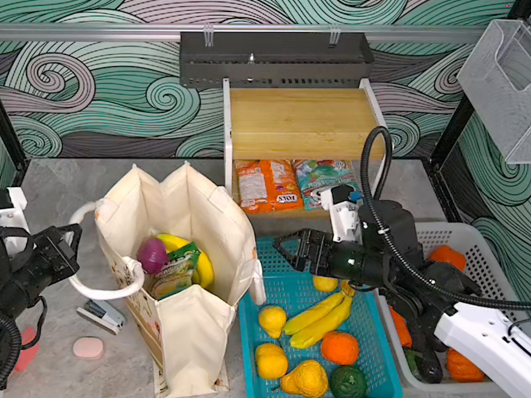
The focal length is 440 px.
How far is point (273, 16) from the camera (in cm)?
95.7
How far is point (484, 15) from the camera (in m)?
0.961
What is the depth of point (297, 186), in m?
0.930
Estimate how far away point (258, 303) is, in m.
0.753
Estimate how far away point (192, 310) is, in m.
0.687
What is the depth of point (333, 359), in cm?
82.3
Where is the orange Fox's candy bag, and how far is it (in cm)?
(265, 186), 93.0 cm
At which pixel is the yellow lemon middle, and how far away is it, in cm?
(273, 319), 88.4 cm
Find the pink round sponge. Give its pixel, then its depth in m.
(85, 348), 0.878 m
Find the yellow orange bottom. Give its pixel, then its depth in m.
(272, 363), 0.820 m
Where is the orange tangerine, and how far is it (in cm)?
(338, 347), 83.3 cm
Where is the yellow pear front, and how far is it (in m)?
(308, 378), 0.793 m
